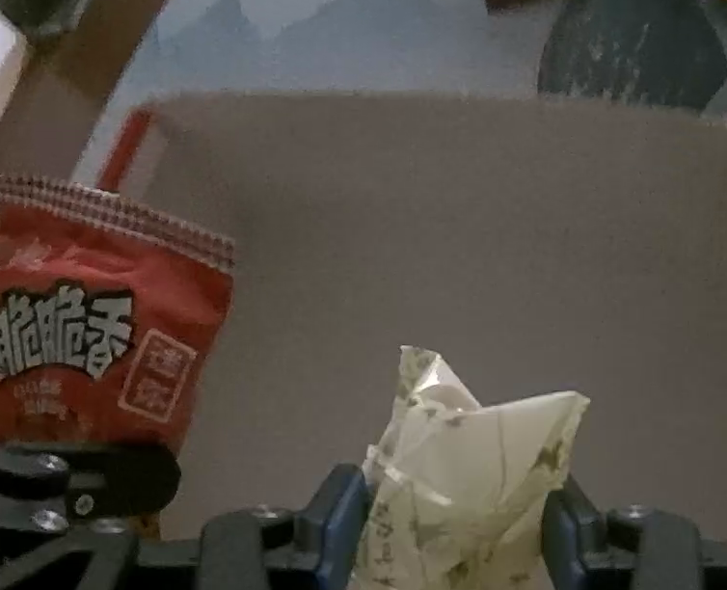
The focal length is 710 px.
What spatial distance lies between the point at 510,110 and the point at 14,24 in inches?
85.40

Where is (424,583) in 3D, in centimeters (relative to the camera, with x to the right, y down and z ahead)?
(1.1, 5.4, 12.8)

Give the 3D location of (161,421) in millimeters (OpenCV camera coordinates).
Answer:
(-53, 32, 180)

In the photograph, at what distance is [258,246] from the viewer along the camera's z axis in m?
0.38

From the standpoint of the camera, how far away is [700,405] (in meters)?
0.27

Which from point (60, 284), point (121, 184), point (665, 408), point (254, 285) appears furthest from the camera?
point (254, 285)

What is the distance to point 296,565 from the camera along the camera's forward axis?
93mm

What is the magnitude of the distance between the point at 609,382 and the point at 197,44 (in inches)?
14.33

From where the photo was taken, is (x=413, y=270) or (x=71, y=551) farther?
(x=413, y=270)

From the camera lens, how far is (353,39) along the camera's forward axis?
1.387 feet

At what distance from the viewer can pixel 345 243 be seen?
356mm

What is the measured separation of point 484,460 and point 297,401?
0.22 meters

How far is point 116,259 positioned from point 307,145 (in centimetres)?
13.1

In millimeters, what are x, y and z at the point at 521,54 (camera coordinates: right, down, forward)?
(84, -132, 372)

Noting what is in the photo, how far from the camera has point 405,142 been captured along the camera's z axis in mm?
272

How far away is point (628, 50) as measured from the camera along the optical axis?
13.71 inches

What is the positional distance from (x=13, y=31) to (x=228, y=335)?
2.03 meters

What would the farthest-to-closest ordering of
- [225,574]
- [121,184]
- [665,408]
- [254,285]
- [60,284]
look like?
[254,285], [121,184], [665,408], [60,284], [225,574]

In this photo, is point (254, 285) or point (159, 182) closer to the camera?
point (159, 182)

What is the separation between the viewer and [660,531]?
0.284 feet

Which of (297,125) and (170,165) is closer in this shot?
(297,125)

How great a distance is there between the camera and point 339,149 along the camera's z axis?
29.2 cm

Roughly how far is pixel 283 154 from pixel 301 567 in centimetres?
23.9
